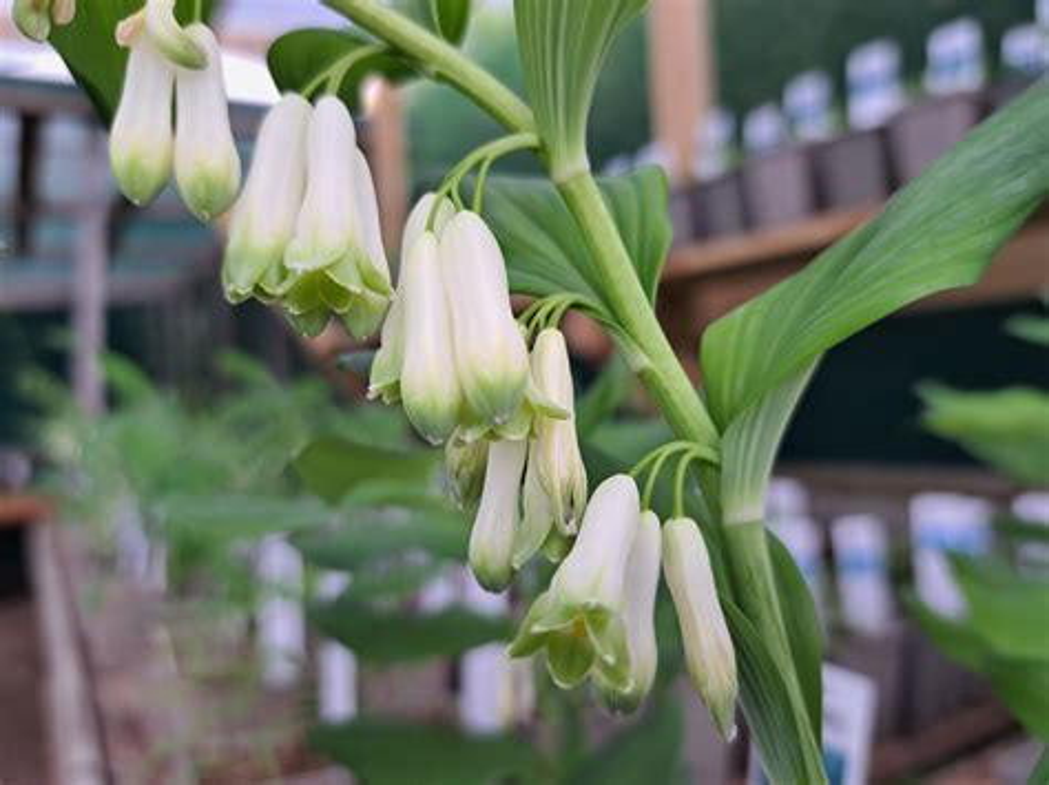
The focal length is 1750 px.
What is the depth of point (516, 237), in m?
0.189
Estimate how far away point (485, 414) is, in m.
0.159
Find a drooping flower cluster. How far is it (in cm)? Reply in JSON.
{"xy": [310, 222], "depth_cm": 16.6}
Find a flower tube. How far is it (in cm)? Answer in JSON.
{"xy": [702, 622], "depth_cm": 16.4}
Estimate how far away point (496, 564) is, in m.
0.167
